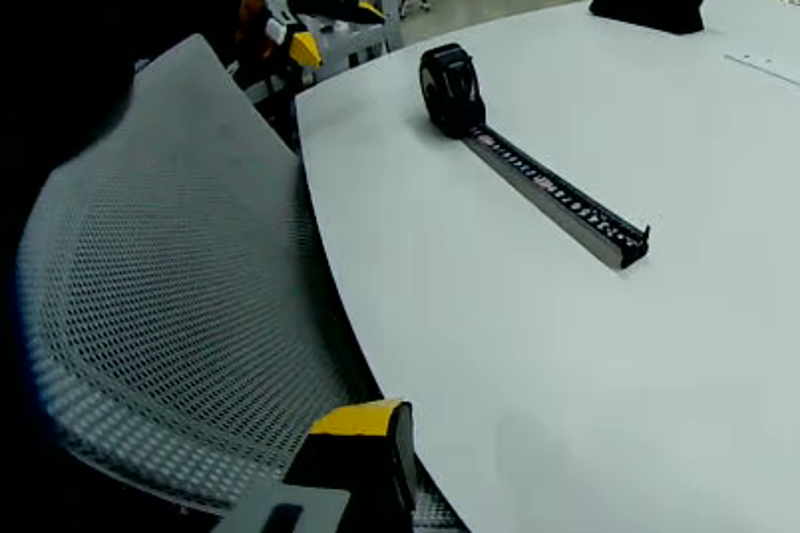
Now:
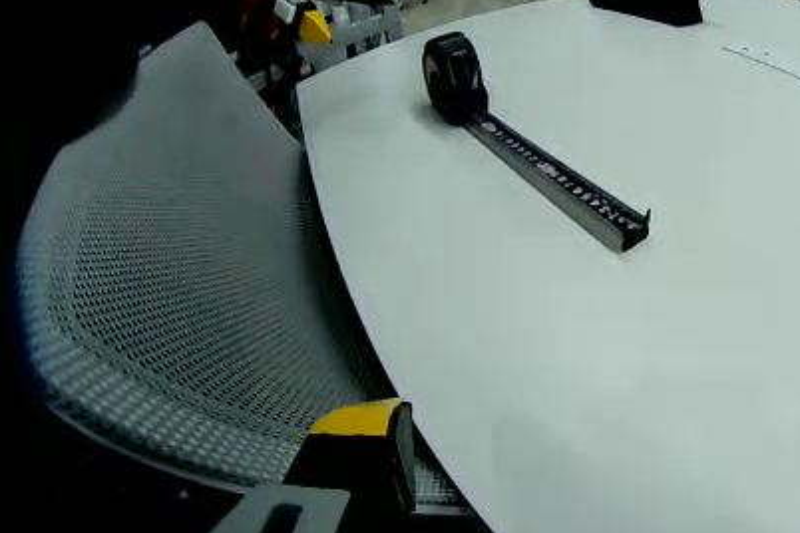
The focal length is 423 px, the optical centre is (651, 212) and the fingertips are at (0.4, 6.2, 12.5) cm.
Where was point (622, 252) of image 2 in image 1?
[621, 269]
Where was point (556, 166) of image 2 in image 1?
[553, 180]
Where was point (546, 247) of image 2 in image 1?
[543, 262]
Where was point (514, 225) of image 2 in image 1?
[511, 240]
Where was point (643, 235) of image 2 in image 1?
[642, 252]
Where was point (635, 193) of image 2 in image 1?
[634, 210]
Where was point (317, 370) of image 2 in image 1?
[311, 393]
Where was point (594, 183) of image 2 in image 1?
[592, 199]
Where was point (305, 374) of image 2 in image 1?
[299, 397]
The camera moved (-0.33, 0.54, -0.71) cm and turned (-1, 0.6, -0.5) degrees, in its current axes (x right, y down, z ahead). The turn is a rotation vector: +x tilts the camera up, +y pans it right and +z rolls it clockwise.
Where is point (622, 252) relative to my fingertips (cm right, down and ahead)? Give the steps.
In image 1: (621, 269)
Lens distortion: small
Corrected for the turn = (621, 269) rotated by (1, -0.6, 0.5) degrees = (616, 261)
Parallax in y = 261 - 252 = 9 px, too small to triangulate
Depth by eye: about 28.4 cm
Right of the camera = (x - centre x) * depth / focal length = (622 - 651) * 28.4 / 423 = -1.9 cm
Down from the camera = (y - centre y) * depth / focal length = (252 - 212) * 28.4 / 423 = 2.7 cm
Offset = (right, down, depth) - fingertips = (-1.9, 2.7, 28.4) - (0.4, 6.2, 12.5) = (-2.3, -3.5, 15.9) cm
Between the fingers? no
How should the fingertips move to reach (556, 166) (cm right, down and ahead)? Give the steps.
In image 1: (553, 180)
Lens distortion: small
Corrected for the turn = (553, 180) rotated by (1, -0.6, 0.5) degrees = (548, 172)
Parallax in x = 548 - 556 = -8 px, too small to triangulate
Depth by eye: about 33.0 cm
Right of the camera: about -7.6 cm
Down from the camera: about -3.7 cm
Offset = (right, down, depth) - fingertips = (-7.6, -3.7, 33.0) - (0.4, 6.2, 12.5) = (-8.0, -9.9, 20.5) cm
Between the fingers? no
